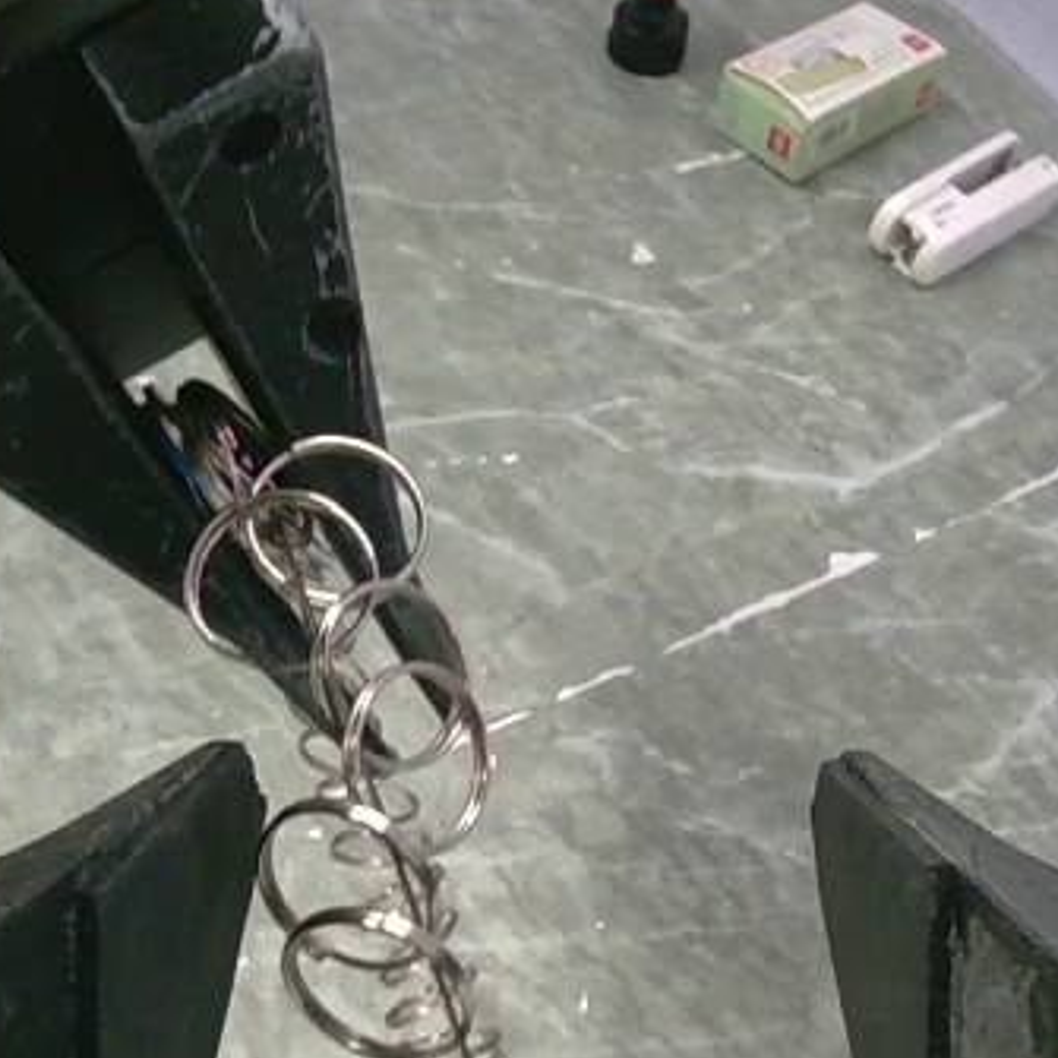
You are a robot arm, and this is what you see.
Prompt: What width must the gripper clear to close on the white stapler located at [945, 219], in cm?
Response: My estimate is 4.3 centimeters.

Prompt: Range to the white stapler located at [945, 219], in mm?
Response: Maybe 557 millimeters.

